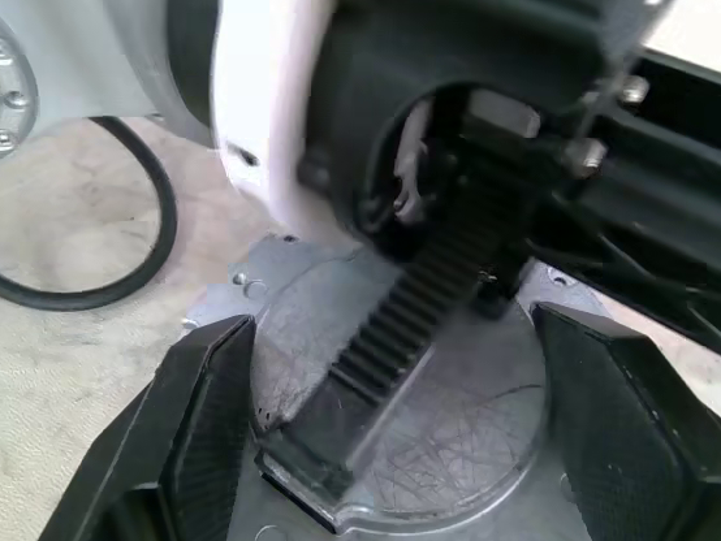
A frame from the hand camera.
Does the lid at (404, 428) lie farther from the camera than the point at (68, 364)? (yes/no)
no

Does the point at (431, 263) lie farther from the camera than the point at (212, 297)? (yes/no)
no

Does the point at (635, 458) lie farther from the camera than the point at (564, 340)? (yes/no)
no

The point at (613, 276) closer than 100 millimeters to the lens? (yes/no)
yes

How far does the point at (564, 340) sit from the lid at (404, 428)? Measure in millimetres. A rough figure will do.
33 millimeters

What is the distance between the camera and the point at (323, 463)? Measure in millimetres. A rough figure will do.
75 millimeters

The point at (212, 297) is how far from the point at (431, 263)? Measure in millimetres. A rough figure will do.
56 millimeters

